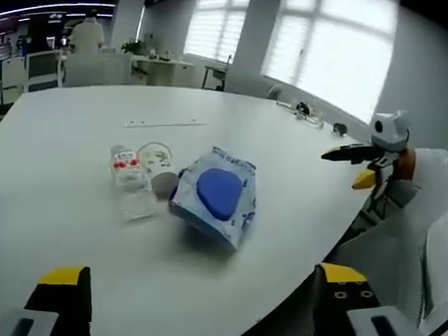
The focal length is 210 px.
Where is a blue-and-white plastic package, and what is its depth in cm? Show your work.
Pixel: (213, 198)
Edges: (181, 174), (255, 213)
Apparent size = √((255 - 181)² + (213 - 174)²) = 84 px
True size ≈ 14.0 cm
Depth = focal length · true size / apparent size = 210 · 14.0 / 84 = 35.0 cm
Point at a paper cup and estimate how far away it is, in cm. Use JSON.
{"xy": [155, 156], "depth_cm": 36.7}
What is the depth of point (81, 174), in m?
0.367
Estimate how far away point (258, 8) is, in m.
2.466
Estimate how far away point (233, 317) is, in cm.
21.3
